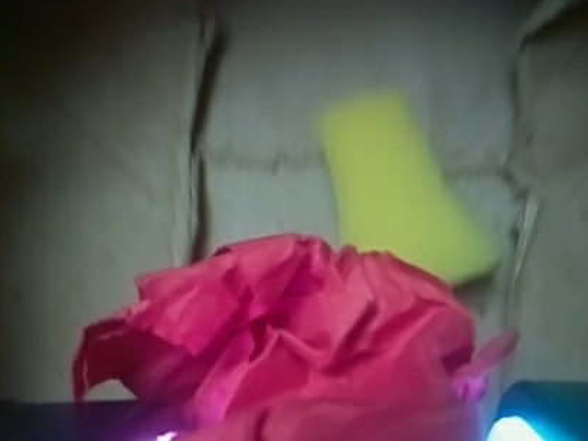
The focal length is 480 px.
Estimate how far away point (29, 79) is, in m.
0.154
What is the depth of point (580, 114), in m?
0.136
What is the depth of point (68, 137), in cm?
15.3
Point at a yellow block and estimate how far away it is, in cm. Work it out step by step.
Position in the image: (392, 192)
Edges: (340, 233), (441, 169)
Size in pixels = sqrt((441 - 340)**2 + (233 - 169)**2) = 120 px
Actual size ~ 3.0 cm
Depth = focal length * actual size / size in pixels = 480 * 3.0 / 120 = 12.0 cm
